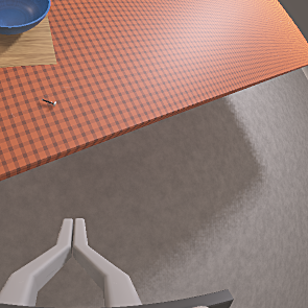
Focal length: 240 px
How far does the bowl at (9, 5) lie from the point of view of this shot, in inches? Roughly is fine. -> about 12 in
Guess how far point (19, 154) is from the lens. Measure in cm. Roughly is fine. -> about 27 cm
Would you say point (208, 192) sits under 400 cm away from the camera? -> yep
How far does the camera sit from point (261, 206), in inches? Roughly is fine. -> about 71 in
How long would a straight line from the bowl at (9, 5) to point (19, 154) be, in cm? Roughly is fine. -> about 27 cm
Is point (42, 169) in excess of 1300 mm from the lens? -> nope
